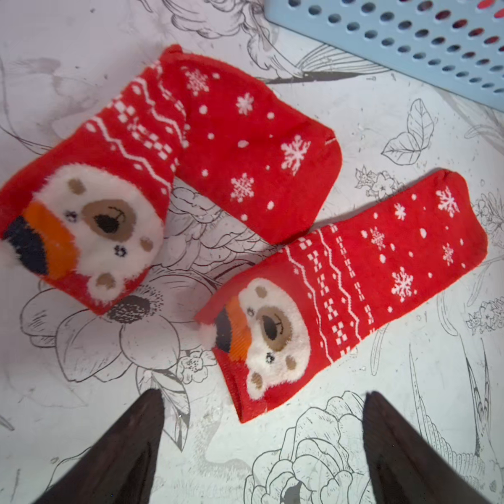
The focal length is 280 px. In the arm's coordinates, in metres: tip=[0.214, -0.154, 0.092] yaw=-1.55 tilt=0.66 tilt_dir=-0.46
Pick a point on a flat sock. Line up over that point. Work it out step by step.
Flat sock: pixel (345, 288)
Going straight down, the gripper lands at: (223, 356)
Offset right in the picture ≈ 0.086 m
Offset up in the picture ≈ 0.033 m
Picture right, in the arm's axes = (cos(yaw), sin(yaw)) = (cos(-1.55), sin(-1.55)) = (0.021, -1.000)
Picture up, in the arm's axes = (-sin(yaw), cos(yaw)) = (1.000, 0.021)
Move = offset right · picture right + offset up · picture up = 0.086 · (0.021, -1.000) + 0.033 · (1.000, 0.021) = (0.035, -0.085) m
Goal = tip + move = (0.214, -0.154) + (0.035, -0.085) = (0.249, -0.239) m
Length of the move = √(0.035² + (-0.085)²) = 0.092 m
Lined up before the move (within 0.02 m)? 0.092 ≥ 0.02, so no
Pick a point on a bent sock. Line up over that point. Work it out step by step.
Bent sock: pixel (181, 161)
Going straight down, the gripper lands at: (223, 356)
Offset right in the picture ≈ -0.025 m
Offset up in the picture ≈ 0.106 m
Picture right, in the arm's axes = (cos(yaw), sin(yaw)) = (cos(-1.55), sin(-1.55)) = (0.021, -1.000)
Picture up, in the arm's axes = (-sin(yaw), cos(yaw)) = (1.000, 0.021)
Move = offset right · picture right + offset up · picture up = -0.025 · (0.021, -1.000) + 0.106 · (1.000, 0.021) = (0.105, 0.027) m
Goal = tip + move = (0.214, -0.154) + (0.105, 0.027) = (0.319, -0.127) m
Length of the move = √(0.105² + 0.027²) = 0.108 m
Lined up before the move (within 0.02 m)? 0.108 ≥ 0.02, so no
